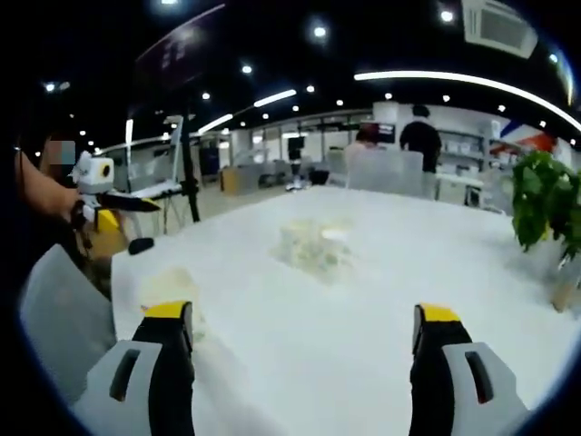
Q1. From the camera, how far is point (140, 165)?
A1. 170.8 inches

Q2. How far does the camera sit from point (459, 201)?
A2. 75.4 inches

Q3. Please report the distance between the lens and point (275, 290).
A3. 11.9 inches

